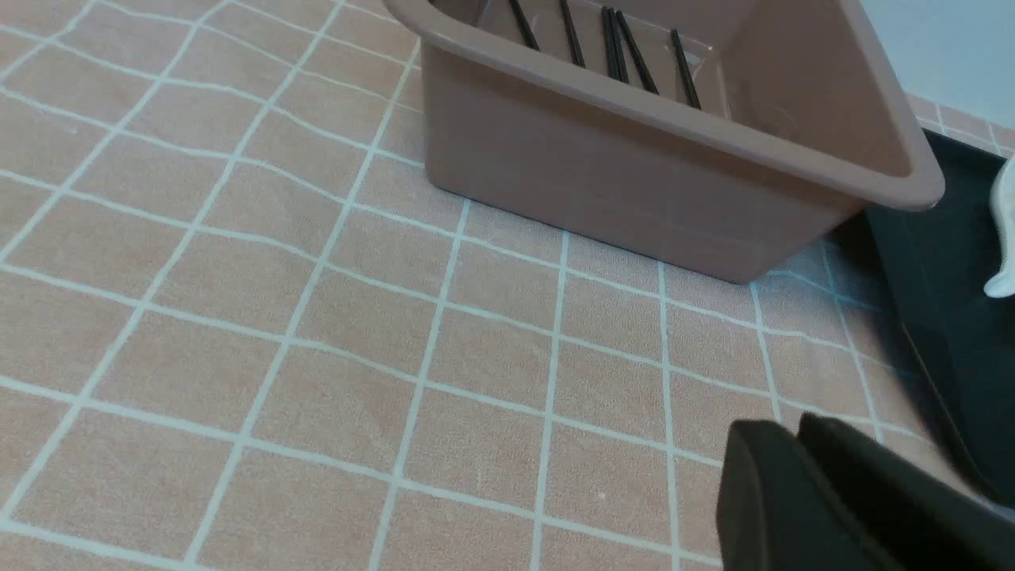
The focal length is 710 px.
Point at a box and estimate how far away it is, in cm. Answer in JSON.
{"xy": [634, 198], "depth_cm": 29.4}
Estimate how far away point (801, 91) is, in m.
0.376
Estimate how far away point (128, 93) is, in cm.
29.7
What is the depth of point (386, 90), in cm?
35.2
